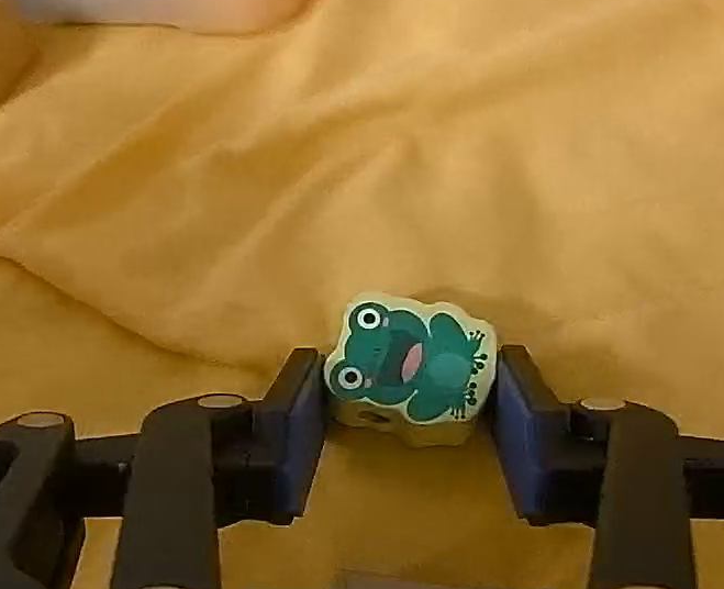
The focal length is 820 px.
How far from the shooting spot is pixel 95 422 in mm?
165

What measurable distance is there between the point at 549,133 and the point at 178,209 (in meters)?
0.09

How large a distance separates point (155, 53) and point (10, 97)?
0.04 m

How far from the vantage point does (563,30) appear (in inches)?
8.28

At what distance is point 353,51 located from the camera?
215 millimetres

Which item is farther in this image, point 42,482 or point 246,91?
point 246,91

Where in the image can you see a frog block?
(411, 374)

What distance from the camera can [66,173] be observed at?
198 mm

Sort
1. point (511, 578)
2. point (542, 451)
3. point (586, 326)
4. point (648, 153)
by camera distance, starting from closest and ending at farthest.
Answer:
point (542, 451) < point (511, 578) < point (586, 326) < point (648, 153)

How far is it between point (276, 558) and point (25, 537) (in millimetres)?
84

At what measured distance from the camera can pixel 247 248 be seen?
0.18 m

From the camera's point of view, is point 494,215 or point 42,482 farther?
point 494,215

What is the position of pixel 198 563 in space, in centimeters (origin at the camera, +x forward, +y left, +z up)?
(6.7, 1.4, -2.3)

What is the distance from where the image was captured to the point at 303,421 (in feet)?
0.38

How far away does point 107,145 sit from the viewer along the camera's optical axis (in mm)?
202

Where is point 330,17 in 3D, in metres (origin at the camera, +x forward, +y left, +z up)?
(0.222, 0.010, 0.078)

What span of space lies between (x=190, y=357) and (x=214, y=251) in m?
0.03

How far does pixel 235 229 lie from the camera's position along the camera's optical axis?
18.8 centimetres
